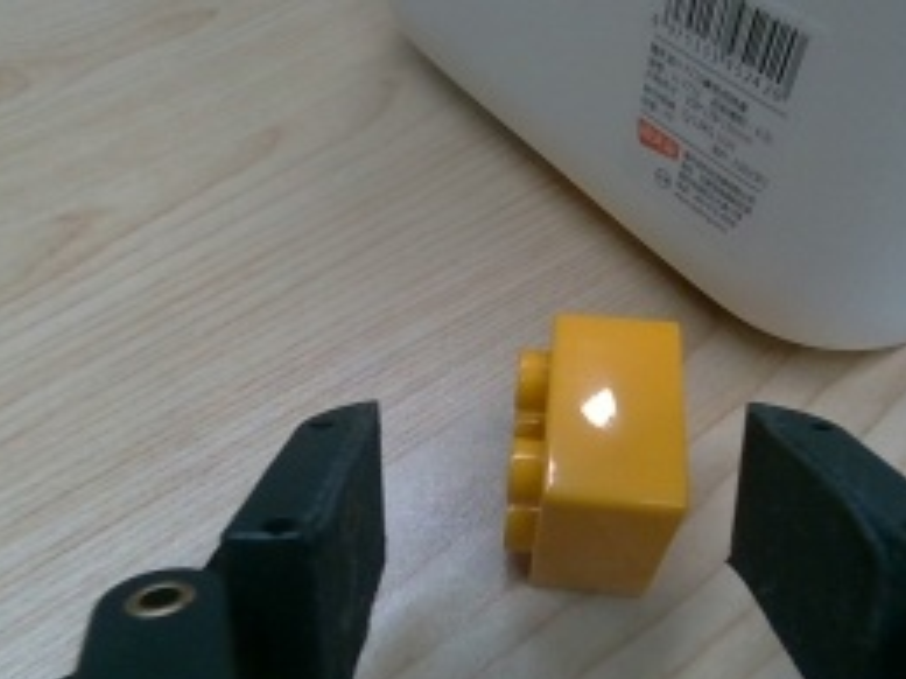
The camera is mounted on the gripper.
Can you estimate how wide the orange toy brick actually is (mm)?
approximately 24 mm

From the image, estimate how long the orange toy brick really is. In mm, please.
approximately 41 mm

Depth reading at the orange toy brick (mm)?
approximately 100 mm

